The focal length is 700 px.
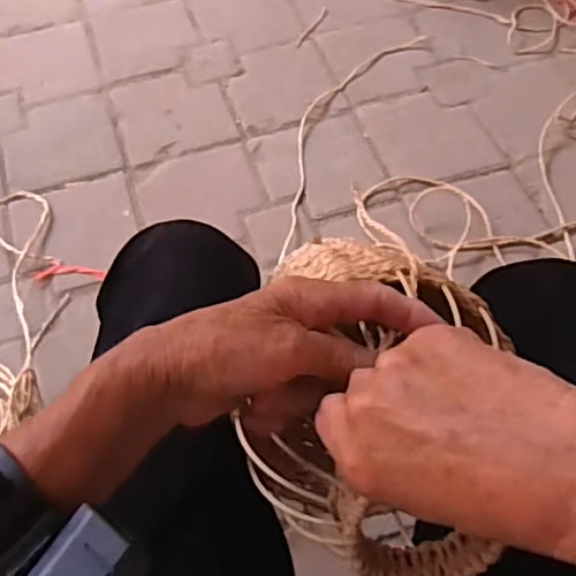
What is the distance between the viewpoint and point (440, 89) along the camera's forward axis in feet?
4.221

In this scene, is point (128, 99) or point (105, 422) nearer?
point (105, 422)

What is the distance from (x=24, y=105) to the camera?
1.230 meters

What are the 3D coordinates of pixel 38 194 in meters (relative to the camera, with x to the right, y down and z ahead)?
(-0.408, -0.154, 1.116)

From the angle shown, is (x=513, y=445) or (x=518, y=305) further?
(x=518, y=305)

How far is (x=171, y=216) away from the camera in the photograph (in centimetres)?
111.5

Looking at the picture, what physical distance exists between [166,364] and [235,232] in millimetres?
796

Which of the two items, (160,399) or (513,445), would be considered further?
(160,399)

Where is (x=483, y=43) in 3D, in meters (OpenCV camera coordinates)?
(0.381, -0.480, 1.354)

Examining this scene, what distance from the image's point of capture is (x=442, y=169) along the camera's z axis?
1.183 m

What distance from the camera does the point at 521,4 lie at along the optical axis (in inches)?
55.48

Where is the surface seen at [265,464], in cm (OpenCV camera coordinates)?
(-1.4, 10.2, 41.6)

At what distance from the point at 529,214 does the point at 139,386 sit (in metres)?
0.981

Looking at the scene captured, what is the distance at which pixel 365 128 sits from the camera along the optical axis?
1228 mm

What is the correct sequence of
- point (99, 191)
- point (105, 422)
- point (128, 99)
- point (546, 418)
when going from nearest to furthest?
point (546, 418) < point (105, 422) < point (99, 191) < point (128, 99)

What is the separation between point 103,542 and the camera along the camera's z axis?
0.277 metres

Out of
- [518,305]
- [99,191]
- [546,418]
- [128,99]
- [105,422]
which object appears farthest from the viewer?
[128,99]

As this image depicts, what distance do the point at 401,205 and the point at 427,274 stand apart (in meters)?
0.721

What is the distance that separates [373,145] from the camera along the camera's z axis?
3.952ft

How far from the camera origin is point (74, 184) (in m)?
1.138

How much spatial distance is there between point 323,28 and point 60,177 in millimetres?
594

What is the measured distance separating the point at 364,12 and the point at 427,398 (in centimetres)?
126.0

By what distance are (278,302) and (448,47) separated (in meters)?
1.166
